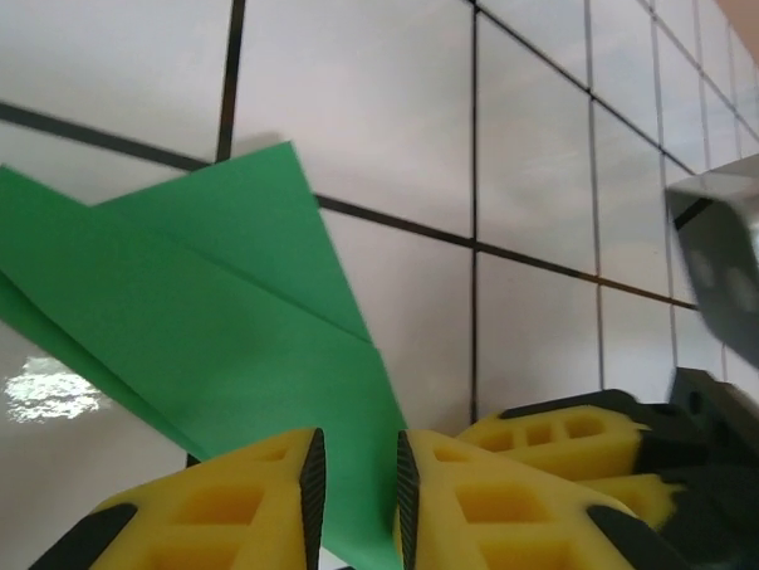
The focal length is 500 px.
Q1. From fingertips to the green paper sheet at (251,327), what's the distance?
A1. My estimate: 0.042 m.

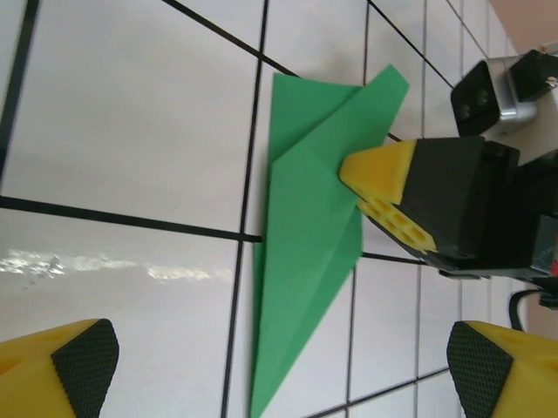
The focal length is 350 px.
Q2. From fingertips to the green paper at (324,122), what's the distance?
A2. My estimate: 0.143 m.

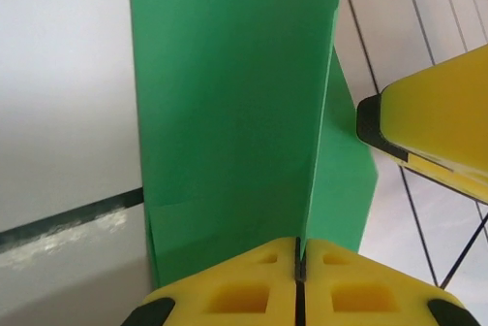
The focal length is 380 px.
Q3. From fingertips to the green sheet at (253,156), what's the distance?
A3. My estimate: 0.043 m.

